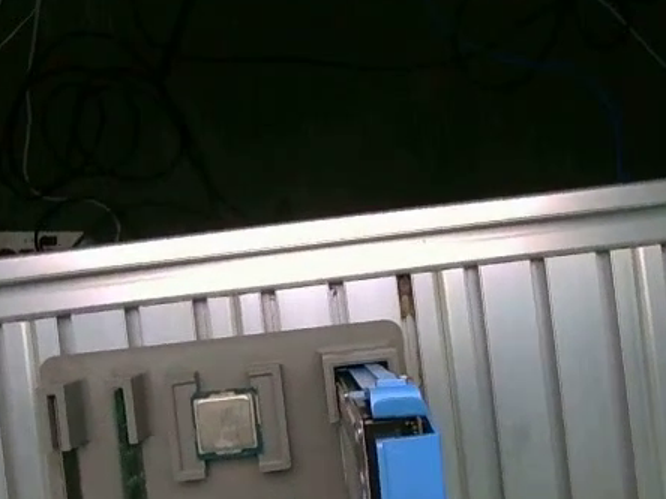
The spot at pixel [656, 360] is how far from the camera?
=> Roughly 34.5 cm.
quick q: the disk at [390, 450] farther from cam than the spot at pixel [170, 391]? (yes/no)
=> No.
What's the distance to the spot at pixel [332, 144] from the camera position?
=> Roughly 118.9 cm.
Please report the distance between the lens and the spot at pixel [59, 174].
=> Roughly 118.4 cm.
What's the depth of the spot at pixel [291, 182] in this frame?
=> Roughly 118.2 cm.
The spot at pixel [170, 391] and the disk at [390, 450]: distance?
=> Roughly 17.6 cm.
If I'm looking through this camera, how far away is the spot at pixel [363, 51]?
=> Roughly 120.5 cm.
